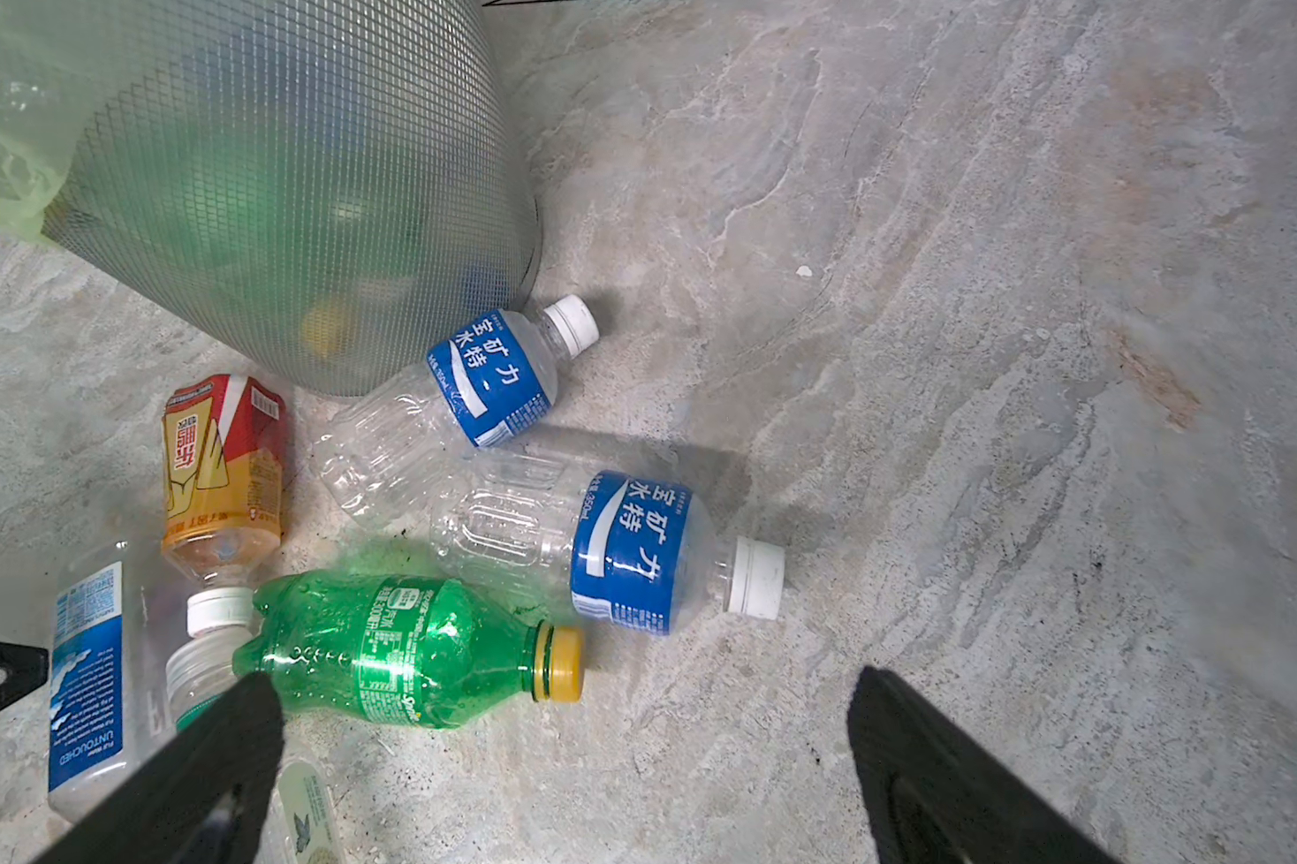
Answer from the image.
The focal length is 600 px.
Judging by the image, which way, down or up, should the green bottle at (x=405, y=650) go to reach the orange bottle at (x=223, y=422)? Up.
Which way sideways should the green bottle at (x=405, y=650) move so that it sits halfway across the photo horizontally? Right.
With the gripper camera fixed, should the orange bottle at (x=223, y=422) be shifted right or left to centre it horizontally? Right.
